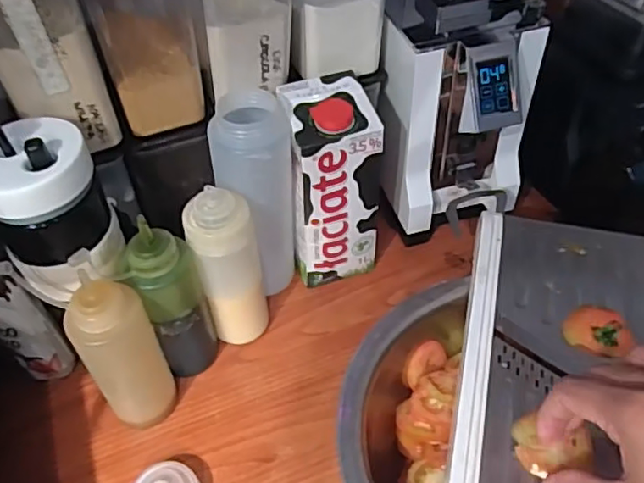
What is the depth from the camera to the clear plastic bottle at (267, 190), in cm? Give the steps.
Edge pixels: (262, 90), (268, 296)
Physical size across the line of sight: about 19.3 cm
Size in pixels = sqrt((268 - 262)^2 + (296 - 90)^2) = 206 px
Focal length: about 590 px
Distance = focal length * physical size / size in pixels = 590 * 19.3 / 206 = 55.3 cm
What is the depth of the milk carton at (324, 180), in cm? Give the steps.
Edge pixels: (325, 76), (349, 276)
Physical size across the line of sight: about 19.4 cm
Size in pixels = sqrt((349 - 325)^2 + (276 - 76)^2) = 201 px
Distance = focal length * physical size / size in pixels = 590 * 19.4 / 201 = 56.9 cm
